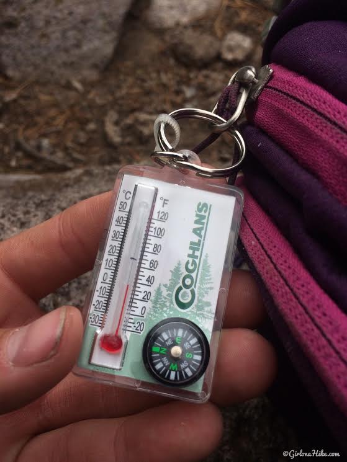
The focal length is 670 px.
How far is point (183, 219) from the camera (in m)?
0.162
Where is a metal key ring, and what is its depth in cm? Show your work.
Position in the image: (189, 165)
Edge pixels: (158, 139), (245, 151)
Span in pixels = sqrt((245 - 158)^2 + (151 - 139)^2) = 88 px
Physical span ≈ 2.2 cm
Distance = focal length * physical span / span in pixels = 670 * 2.2 / 88 = 16.8 cm
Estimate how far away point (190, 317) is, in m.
0.158
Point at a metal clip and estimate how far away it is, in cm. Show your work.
Position in the image: (245, 92)
Edge pixels: (218, 133), (264, 66)
Span in pixels = sqrt((264 - 218)^2 + (133 - 66)^2) = 81 px
Physical span ≈ 2.0 cm
Distance = focal length * physical span / span in pixels = 670 * 2.0 / 81 = 16.5 cm
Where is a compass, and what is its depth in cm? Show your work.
Position in the image: (176, 352)
Edge pixels: (167, 319), (185, 385)
Span in pixels = sqrt((185 - 167)^2 + (385 - 319)^2) = 68 px
Physical span ≈ 1.6 cm
Distance = focal length * physical span / span in pixels = 670 * 1.6 / 68 = 15.8 cm
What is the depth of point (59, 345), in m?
0.143
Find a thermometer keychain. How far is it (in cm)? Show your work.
Position in the image: (163, 273)
Edge pixels: (141, 389), (195, 109)
Span in pixels = sqrt((195 - 141)^2 + (389 - 109)^2) = 285 px
Physical span ≈ 6.8 cm
Distance = focal length * physical span / span in pixels = 670 * 6.8 / 285 = 16.0 cm
